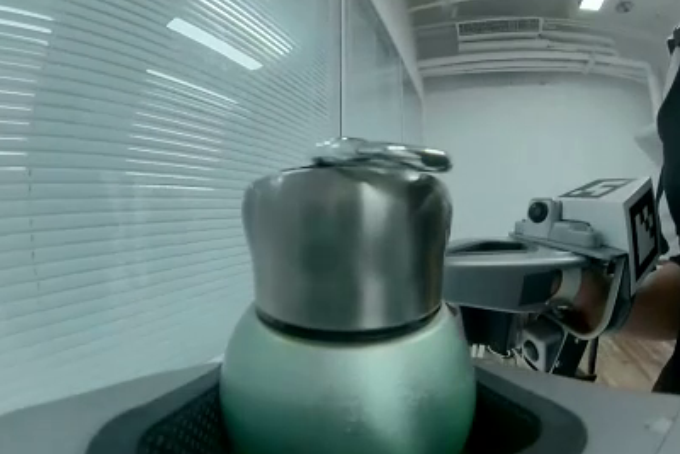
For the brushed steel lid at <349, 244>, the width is 6.2 cm.
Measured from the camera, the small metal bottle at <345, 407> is 6.6 cm away.
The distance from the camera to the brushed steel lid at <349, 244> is 6.8 cm.
